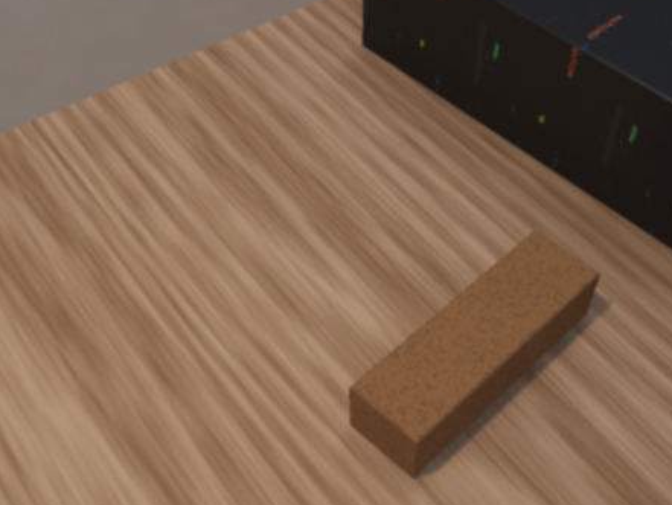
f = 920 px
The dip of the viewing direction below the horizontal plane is 48°.
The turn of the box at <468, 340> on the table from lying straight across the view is 45°.
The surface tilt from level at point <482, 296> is 0°.
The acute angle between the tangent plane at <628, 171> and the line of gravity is 0°.
